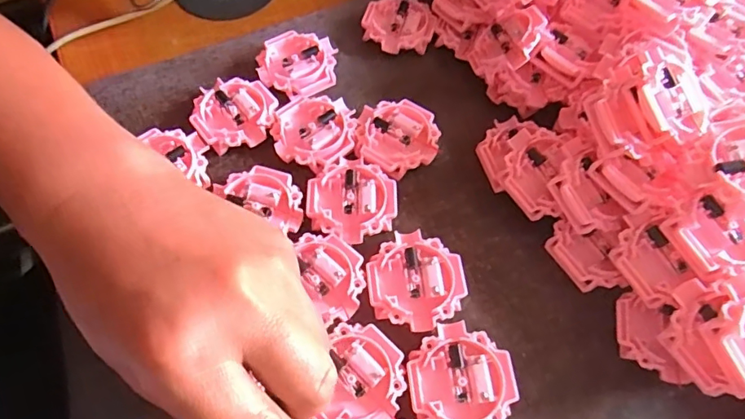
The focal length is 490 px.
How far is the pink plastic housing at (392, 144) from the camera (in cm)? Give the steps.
Opposite edges: (355, 135), (441, 135)
Physical span ~ 5.6 cm
Apparent span = 441 - 355 = 86 px
Depth = focal length * physical span / apparent span = 490 * 5.6 / 86 = 31.9 cm
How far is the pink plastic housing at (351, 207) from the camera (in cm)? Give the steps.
Opposite edges: (306, 201), (397, 201)
Physical span ~ 5.5 cm
Apparent span = 397 - 306 = 91 px
Depth = focal length * physical span / apparent span = 490 * 5.5 / 91 = 29.6 cm
